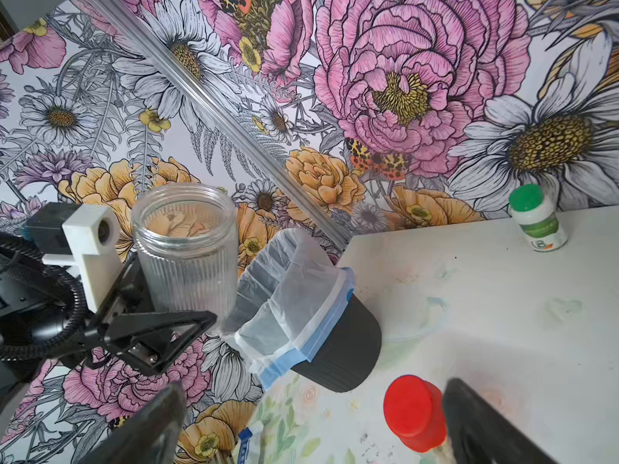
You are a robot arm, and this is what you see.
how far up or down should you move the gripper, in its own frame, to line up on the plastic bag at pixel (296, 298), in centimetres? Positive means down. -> 15.9
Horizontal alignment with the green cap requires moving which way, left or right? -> right
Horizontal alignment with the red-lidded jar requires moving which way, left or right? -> right
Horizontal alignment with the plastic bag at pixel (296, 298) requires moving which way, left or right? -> left
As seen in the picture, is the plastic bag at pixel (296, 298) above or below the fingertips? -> above
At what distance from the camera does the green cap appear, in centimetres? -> 38.0
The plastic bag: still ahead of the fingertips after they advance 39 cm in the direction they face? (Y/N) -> N
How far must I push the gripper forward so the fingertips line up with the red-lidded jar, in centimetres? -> 11.9
